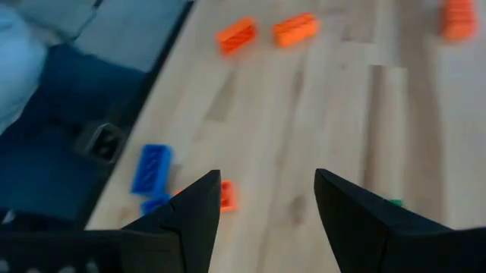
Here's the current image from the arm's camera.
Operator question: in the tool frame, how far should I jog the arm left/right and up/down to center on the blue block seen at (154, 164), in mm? left 128 millimetres, then down 85 millimetres
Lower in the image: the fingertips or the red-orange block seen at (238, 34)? the fingertips
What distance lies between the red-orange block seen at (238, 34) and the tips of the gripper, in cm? 31.9 centimetres
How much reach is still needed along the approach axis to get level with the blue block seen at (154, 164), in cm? 18.0 centimetres
